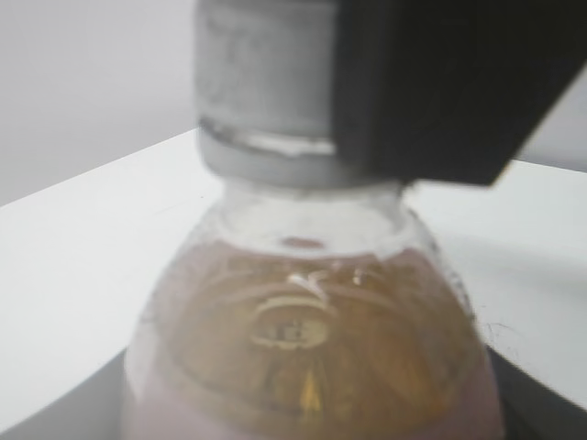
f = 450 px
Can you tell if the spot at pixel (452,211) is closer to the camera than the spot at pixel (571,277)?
nope
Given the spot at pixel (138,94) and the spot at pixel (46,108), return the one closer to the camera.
I'd say the spot at pixel (46,108).
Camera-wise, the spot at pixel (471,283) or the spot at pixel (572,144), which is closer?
Going with the spot at pixel (471,283).
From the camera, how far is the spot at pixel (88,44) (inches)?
23.8 in, roughly.
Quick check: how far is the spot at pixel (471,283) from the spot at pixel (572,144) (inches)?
Roughly 11.8 in.
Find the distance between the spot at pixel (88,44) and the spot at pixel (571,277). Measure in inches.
approx 24.0 in
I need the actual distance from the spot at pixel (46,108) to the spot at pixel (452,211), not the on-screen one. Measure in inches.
Around 20.1 in.
